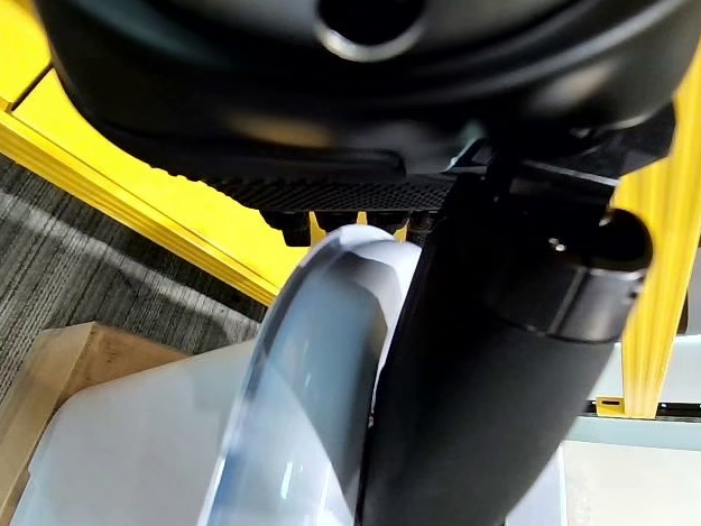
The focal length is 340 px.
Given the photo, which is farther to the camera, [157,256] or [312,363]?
[157,256]

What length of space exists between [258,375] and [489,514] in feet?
0.206

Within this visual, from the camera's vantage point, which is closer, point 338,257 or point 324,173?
point 324,173

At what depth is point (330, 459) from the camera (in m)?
0.080

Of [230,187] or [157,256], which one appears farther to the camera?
[157,256]

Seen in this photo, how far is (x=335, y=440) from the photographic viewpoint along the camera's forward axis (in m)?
0.081

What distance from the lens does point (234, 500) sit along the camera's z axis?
0.077 meters

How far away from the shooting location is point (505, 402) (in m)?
0.061

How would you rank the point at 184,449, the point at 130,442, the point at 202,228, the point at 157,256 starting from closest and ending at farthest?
the point at 184,449
the point at 130,442
the point at 202,228
the point at 157,256

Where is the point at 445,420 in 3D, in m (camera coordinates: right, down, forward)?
(0.019, 0.032, 0.067)

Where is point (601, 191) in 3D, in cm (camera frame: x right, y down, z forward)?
(4.0, -1.1, 5.3)

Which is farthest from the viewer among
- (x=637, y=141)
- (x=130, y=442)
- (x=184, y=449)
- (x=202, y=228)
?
(x=202, y=228)

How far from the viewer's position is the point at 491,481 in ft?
0.227

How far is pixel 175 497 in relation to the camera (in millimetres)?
115

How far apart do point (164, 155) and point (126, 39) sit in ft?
0.058

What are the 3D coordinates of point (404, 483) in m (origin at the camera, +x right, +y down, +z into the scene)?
(0.012, 0.051, 0.075)

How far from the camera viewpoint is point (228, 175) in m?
0.070

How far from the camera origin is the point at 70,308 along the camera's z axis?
495mm

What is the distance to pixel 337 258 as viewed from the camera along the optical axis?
0.311 feet

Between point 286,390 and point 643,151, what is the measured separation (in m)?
0.085

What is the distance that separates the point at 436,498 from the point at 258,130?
0.085 metres

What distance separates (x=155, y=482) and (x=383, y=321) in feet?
0.367
